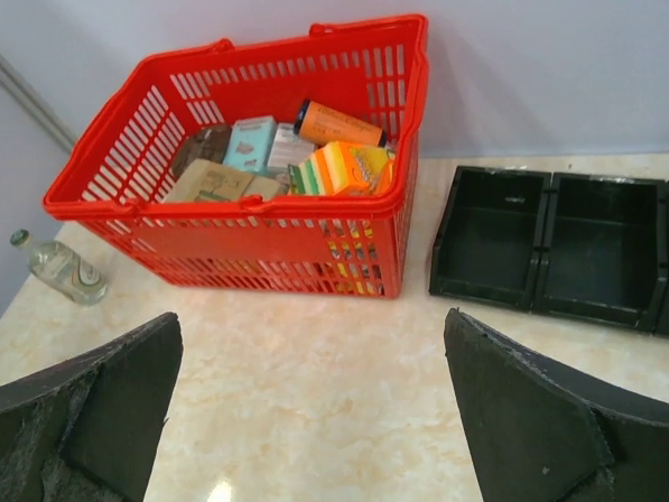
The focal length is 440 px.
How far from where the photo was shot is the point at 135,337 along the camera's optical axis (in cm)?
11.1

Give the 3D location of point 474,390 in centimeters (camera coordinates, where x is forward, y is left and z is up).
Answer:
(12.2, -3.9, -3.9)

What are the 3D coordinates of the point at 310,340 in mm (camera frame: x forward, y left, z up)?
(600, 33, -122)

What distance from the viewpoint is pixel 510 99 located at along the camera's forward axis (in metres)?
0.643

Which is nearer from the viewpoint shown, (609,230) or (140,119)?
(609,230)

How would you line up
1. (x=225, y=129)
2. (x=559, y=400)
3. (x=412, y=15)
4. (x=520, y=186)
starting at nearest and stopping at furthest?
(x=559, y=400) < (x=412, y=15) < (x=520, y=186) < (x=225, y=129)

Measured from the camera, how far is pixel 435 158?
2.467 feet

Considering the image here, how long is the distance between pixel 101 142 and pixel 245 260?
0.865 feet

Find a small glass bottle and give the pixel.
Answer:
[62,269]

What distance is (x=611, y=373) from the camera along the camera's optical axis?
1.594ft

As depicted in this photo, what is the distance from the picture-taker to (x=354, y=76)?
63.1 centimetres

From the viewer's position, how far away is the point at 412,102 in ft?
1.498

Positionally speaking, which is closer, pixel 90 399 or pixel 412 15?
pixel 90 399

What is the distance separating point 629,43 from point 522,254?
0.940 ft

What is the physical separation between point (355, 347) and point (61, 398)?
51.7 cm

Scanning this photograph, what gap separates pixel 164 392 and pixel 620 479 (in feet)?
0.371

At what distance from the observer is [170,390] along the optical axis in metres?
0.134

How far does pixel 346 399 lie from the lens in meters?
0.541
